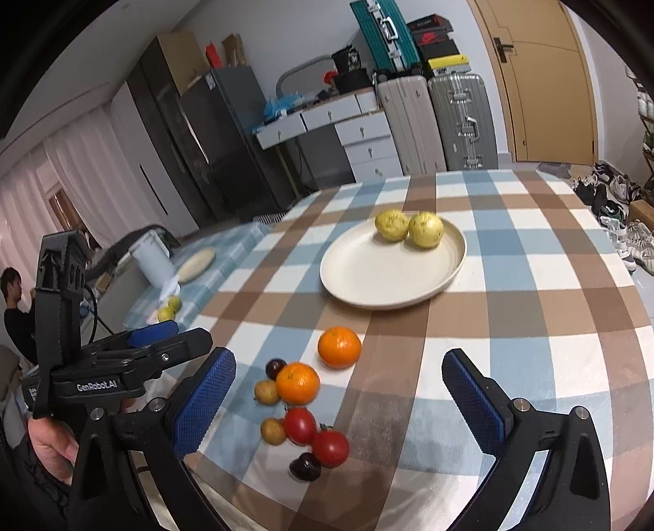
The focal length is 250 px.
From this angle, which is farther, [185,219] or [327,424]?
[185,219]

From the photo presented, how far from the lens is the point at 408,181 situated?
1.817ft

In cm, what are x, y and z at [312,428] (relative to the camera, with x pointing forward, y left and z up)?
(18.7, 2.2, -12.4)

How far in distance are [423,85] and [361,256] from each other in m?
1.392

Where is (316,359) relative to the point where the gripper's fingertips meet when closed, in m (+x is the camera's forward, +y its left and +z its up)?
(0.134, 0.025, -0.047)

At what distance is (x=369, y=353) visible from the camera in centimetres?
24.7

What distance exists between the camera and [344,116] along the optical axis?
1367mm

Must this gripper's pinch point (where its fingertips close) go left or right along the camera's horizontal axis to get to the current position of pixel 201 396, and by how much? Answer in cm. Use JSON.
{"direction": "left", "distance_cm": 5.2}

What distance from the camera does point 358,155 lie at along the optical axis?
1.544 m

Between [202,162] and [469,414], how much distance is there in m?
2.635

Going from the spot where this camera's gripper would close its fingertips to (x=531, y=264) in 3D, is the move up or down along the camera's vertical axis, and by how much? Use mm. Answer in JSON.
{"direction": "up", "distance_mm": 59}

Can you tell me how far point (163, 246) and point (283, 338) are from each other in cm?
103.7

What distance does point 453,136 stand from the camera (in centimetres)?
121.0

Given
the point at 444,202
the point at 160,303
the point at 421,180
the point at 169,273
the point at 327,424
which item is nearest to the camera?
the point at 327,424

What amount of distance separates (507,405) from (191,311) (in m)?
0.764

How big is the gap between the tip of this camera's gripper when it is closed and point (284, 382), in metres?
0.114

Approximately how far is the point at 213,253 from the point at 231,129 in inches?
54.51

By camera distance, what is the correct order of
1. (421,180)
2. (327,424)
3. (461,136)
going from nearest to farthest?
(327,424) → (421,180) → (461,136)

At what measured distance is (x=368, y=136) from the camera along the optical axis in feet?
4.652

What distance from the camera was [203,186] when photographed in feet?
7.175

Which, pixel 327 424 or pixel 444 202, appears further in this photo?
pixel 444 202

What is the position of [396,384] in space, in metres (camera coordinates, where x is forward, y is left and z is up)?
(0.211, -0.053, -0.093)

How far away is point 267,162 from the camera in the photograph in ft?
6.080

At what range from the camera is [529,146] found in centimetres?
137.0

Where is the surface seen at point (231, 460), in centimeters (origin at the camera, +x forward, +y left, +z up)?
(19.1, 10.9, -18.2)

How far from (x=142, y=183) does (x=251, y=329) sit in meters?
3.423

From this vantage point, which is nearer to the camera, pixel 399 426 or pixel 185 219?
pixel 399 426
